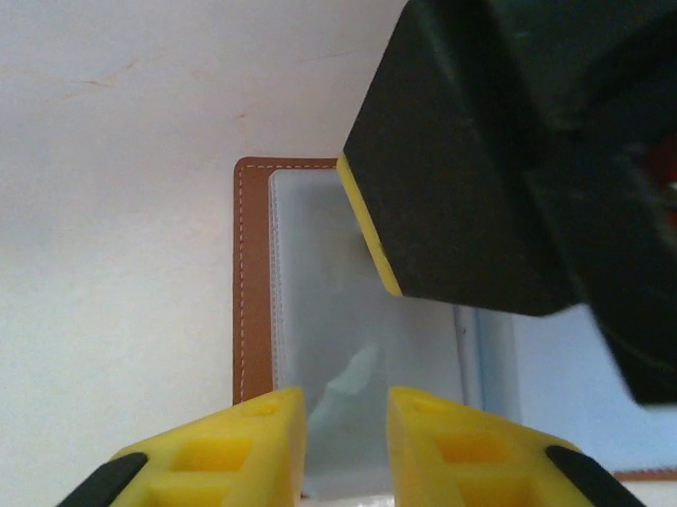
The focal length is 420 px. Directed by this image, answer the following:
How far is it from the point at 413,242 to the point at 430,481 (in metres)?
0.04

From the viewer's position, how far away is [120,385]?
0.420 ft

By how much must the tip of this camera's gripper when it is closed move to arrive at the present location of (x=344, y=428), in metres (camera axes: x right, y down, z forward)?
(0.000, 0.019, 0.033)

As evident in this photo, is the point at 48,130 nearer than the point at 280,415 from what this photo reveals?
No

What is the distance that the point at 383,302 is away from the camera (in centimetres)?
13.2

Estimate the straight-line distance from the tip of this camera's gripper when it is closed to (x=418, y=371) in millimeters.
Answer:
43

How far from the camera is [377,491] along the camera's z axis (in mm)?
125

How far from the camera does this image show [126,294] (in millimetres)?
131

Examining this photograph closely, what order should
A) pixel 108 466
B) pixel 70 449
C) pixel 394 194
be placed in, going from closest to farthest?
pixel 108 466 < pixel 394 194 < pixel 70 449

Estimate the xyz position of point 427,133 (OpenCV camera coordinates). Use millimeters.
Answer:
(14, -19, 67)

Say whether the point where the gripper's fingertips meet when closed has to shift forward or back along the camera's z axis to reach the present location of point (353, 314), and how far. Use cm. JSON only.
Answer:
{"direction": "forward", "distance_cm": 3.8}

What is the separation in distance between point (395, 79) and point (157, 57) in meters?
0.11

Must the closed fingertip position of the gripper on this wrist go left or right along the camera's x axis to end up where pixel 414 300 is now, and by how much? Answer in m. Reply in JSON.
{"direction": "right", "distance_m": 0.022}

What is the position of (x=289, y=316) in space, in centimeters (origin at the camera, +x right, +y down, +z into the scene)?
(-1.6, 2.0, 13.2)

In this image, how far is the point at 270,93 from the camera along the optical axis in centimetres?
14.2

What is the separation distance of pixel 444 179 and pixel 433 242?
0.01m

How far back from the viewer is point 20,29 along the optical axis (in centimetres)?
14.1

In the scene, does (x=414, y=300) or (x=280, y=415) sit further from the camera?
(x=414, y=300)

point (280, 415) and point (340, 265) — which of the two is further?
point (340, 265)

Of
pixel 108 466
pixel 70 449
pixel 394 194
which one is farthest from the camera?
pixel 70 449

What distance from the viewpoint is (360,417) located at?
5.01 inches

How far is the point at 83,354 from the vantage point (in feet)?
0.42

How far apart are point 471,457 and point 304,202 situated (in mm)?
91

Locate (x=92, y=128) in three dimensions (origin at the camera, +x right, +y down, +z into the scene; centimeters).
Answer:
(-8.2, -4.2, 13.8)

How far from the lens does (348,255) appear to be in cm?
13.4

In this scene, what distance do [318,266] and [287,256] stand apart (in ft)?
0.04

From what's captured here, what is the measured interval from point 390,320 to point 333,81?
0.08 metres
